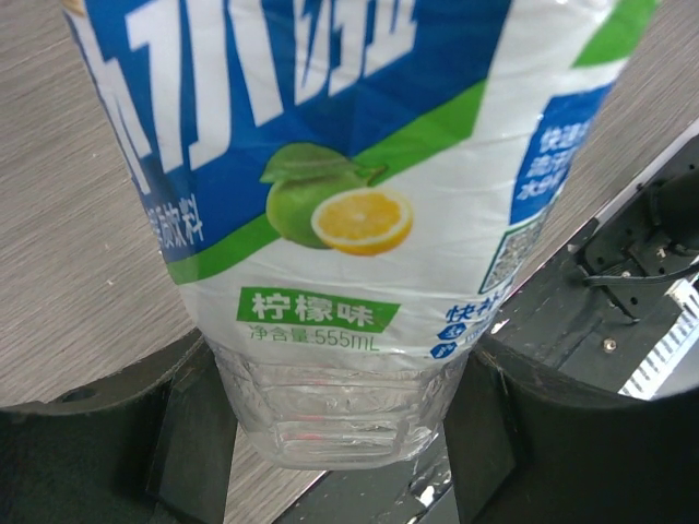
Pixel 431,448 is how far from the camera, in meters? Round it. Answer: About 0.28 meters
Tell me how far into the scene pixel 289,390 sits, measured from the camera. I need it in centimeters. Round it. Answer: About 10 centimeters
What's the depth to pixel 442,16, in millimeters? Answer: About 45 millimeters
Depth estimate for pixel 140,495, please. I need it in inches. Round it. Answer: About 3 inches
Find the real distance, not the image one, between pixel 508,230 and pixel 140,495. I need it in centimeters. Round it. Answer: About 7 centimeters
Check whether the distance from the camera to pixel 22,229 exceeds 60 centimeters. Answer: No
